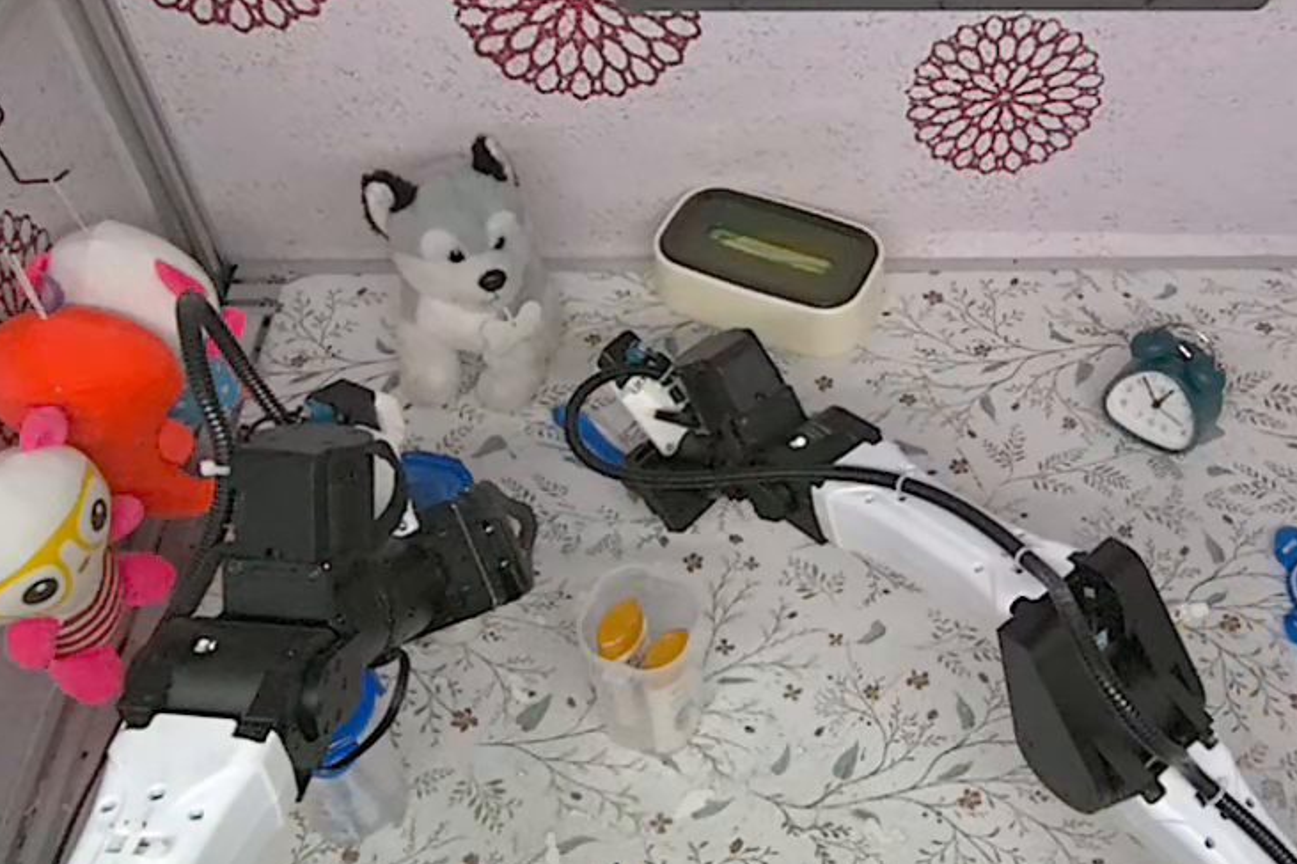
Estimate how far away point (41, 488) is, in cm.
83.5
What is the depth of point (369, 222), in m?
1.005
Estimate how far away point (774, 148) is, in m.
1.195
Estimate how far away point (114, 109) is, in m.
1.098
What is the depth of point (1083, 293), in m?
1.228
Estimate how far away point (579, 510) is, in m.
1.065
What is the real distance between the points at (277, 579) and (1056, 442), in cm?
69.2
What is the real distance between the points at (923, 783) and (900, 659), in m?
0.095
